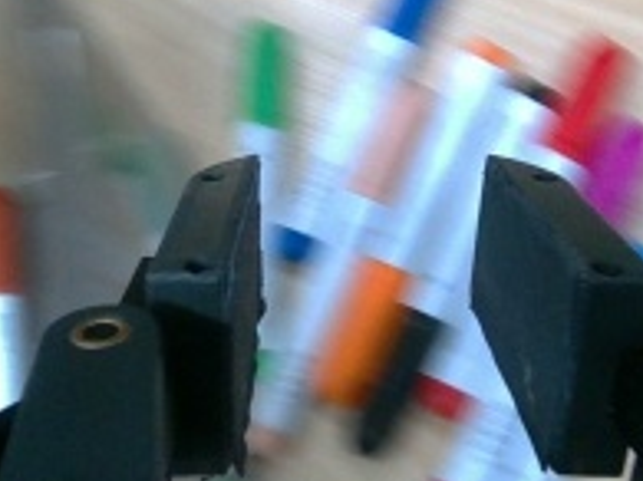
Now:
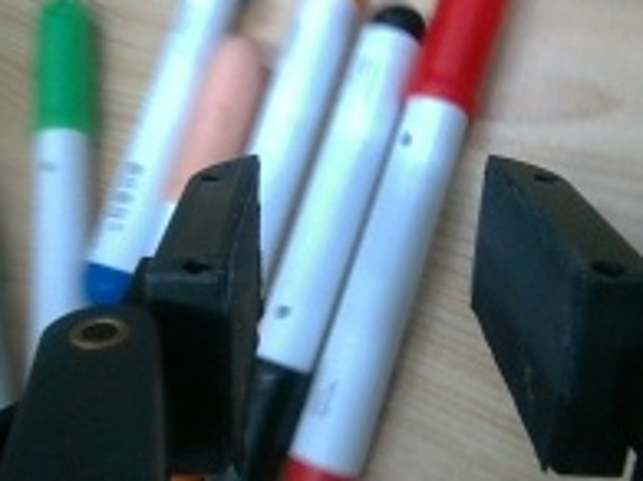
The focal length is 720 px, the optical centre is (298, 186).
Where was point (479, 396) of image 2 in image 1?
hidden
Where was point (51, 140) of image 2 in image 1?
[246, 130]
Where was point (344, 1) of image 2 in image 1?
[488, 68]
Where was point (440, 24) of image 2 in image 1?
[567, 103]
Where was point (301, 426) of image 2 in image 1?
[439, 361]
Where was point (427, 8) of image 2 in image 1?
[549, 85]
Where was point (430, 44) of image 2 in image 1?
[558, 115]
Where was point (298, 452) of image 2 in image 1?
[436, 378]
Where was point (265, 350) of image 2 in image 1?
[418, 307]
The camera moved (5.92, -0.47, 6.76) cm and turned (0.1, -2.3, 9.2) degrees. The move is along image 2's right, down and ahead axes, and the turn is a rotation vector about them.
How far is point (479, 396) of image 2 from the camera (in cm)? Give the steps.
In image 1: hidden, so can't triangulate
Depth by eye ≈ 15.2 cm
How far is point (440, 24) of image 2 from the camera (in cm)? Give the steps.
In image 1: (567, 103)
Lens distortion: small
With the camera's turn undone = (567, 103) rotated by (-0.1, 2.3, -9.2) degrees = (583, 58)
Disparity in x = 583 - 440 = 143 px
Pixels from centre = 583 - 298 = 285 px
Depth = (focal length * move right - pixels from centre * move ahead) / disparity = (720 * 5.92 - 285 * 6.76) / 143 = (4262.4 - 1926.6) / 143 = 2335.8 / 143 = 16.3 cm
